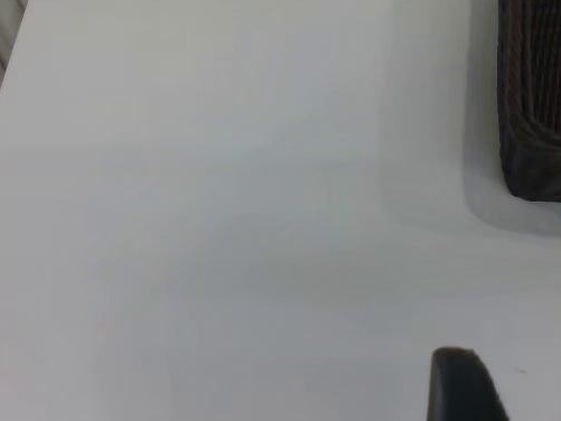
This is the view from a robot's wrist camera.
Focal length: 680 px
pixel x=533, y=45 camera depth: 585 mm
depth reading for pixel x=168, y=298: 502 mm
distance from camera to pixel x=68, y=218: 539 mm
distance from camera to pixel x=280, y=363: 473 mm
dist pixel x=280, y=363 to pixel x=196, y=300: 78 mm
spatial distance pixel x=533, y=45 to pixel x=485, y=123: 85 mm
